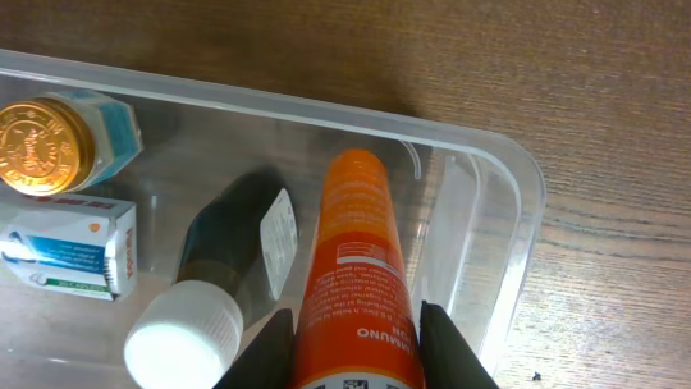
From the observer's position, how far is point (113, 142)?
0.608 ft

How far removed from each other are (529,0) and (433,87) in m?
0.058

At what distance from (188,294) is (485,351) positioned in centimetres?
9.7

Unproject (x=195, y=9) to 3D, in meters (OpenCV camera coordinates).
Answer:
(-0.073, -0.090, 0.196)

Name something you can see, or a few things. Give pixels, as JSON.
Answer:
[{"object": "clear rectangular plastic container", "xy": [526, 206]}]

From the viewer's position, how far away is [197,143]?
216 millimetres

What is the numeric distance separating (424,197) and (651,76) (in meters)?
0.124

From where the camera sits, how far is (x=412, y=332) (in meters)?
0.087

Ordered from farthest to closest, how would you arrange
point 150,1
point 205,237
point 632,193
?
point 632,193, point 150,1, point 205,237

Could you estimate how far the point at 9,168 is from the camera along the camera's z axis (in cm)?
16.5

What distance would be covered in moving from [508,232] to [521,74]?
0.110 meters

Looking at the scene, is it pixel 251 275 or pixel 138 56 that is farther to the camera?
pixel 138 56

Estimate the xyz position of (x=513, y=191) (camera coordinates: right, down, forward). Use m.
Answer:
(0.047, -0.001, 0.117)

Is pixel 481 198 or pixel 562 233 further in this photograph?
pixel 562 233

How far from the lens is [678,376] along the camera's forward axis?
250 millimetres

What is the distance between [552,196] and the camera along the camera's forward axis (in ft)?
0.718

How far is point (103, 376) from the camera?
0.266 metres

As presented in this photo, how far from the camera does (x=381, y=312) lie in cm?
8.5
